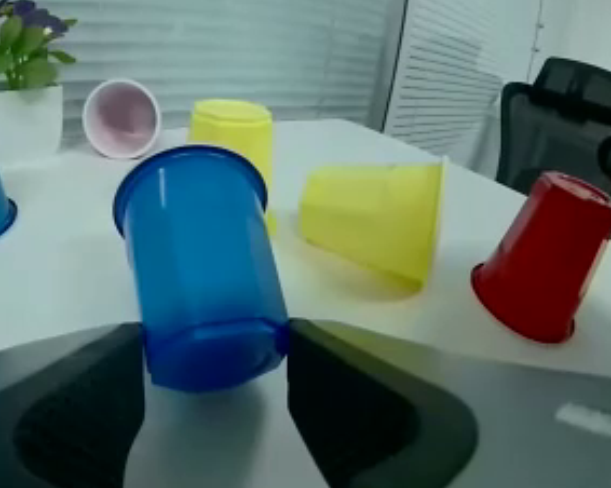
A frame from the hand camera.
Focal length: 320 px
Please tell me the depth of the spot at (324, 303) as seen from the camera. 173 millimetres
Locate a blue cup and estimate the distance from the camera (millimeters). (199, 262), 100 millimetres
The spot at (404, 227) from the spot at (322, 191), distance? 51 millimetres
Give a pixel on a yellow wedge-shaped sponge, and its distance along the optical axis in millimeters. I can't see the yellow wedge-shaped sponge here.
